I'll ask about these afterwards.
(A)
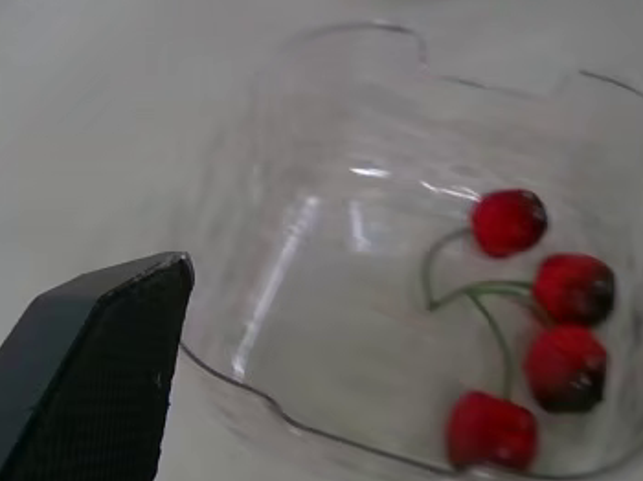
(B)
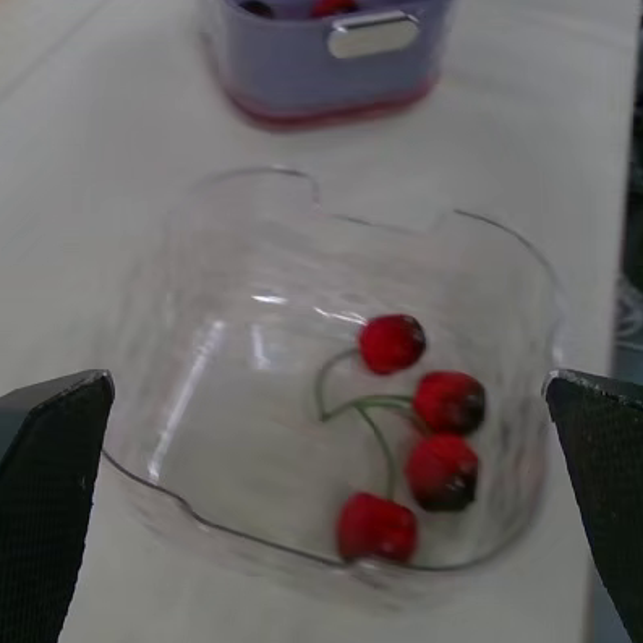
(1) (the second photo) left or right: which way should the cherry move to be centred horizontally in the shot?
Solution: left
